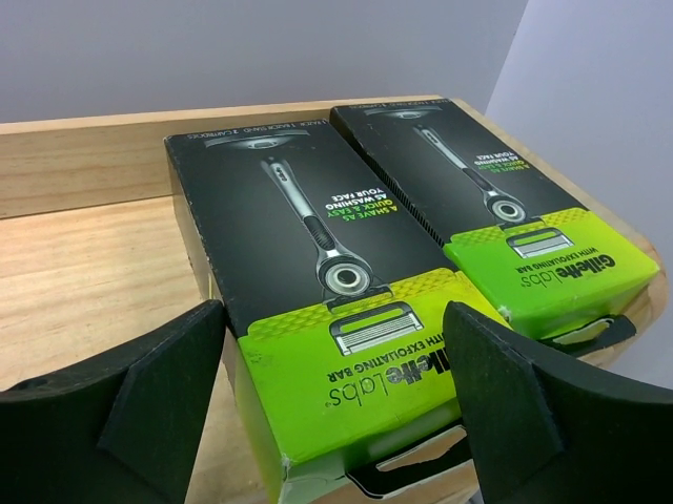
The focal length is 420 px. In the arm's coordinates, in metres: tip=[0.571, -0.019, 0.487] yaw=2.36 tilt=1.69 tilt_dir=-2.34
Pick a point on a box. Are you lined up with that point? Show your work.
Box: at (334, 288)
Spot straight below the gripper: (325, 305)
Gap right in the image ≈ 0.003 m
Gap up in the image ≈ 0.008 m
Image right, in the arm's axes = (cos(yaw), sin(yaw)) = (cos(2.36), sin(2.36)) = (-0.710, 0.704)
Image up, in the arm's axes = (-sin(yaw), cos(yaw)) = (-0.704, -0.710)
Move = gap right × image right + gap up × image up = 0.003 × (-0.710, 0.704) + 0.008 × (-0.704, -0.710) = (-0.008, -0.004) m
Target = tip + move = (0.571, -0.019) + (-0.008, -0.004) = (0.563, -0.023) m
Length of the move = √((-0.008)² + (-0.004)²) = 0.009 m
Lined up (within 0.02 m)? 0.009 < 0.02, so yes
